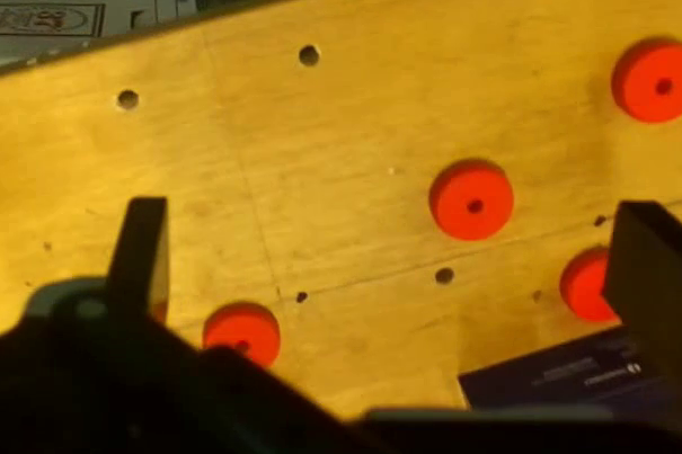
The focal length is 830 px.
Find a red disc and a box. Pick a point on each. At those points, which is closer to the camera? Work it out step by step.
Red disc: at (657, 79), depth ≈ 35.5 cm
Box: at (6, 28), depth ≈ 103.6 cm
Depths: 35.5 < 103.6
Closer: red disc
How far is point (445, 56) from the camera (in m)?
0.36
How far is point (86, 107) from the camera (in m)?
0.35
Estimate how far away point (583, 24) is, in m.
0.35
